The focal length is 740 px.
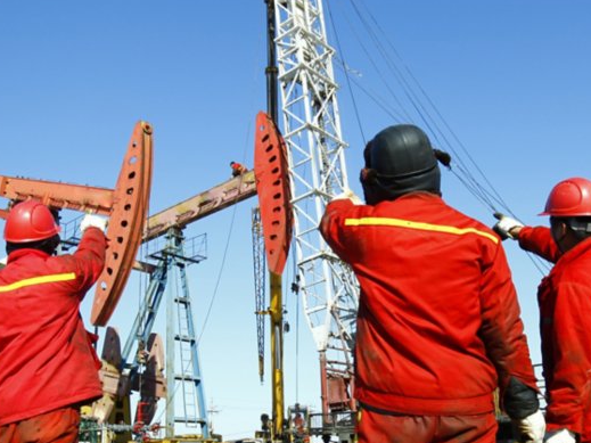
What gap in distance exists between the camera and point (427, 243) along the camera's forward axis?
7.72ft

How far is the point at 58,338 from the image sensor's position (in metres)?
3.09

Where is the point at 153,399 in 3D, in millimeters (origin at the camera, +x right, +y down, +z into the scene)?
(-5040, 6311, 26003)

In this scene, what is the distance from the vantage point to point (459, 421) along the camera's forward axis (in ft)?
7.12

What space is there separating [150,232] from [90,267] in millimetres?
22079

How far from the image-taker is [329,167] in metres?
28.4

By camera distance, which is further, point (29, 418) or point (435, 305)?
point (29, 418)

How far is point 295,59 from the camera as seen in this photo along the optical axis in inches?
1138

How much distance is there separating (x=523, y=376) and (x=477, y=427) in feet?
1.05

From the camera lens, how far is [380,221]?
94.0 inches

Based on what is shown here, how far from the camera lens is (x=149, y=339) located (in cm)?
2659

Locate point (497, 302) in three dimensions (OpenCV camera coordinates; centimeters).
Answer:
(65, 26, 240)

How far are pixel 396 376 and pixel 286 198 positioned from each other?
39.7 feet

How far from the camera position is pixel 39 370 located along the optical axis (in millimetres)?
2978

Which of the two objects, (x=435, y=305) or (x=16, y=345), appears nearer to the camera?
(x=435, y=305)

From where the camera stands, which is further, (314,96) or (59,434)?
(314,96)

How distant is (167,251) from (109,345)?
7596 millimetres

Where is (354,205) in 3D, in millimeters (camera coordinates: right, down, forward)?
(202, -51, 2546)

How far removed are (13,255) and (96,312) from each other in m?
6.61

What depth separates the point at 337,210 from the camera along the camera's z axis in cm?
256

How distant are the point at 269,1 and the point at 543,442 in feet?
69.9

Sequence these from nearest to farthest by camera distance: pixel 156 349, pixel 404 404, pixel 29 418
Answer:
1. pixel 404 404
2. pixel 29 418
3. pixel 156 349

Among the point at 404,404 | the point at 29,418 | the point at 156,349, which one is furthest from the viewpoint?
the point at 156,349
